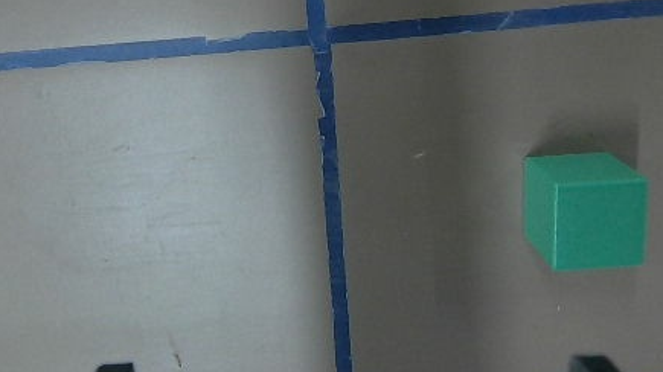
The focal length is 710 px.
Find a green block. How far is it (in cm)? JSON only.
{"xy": [584, 198], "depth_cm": 36.3}
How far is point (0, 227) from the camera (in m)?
0.42
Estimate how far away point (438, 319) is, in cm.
43.5
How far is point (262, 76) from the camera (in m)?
0.40
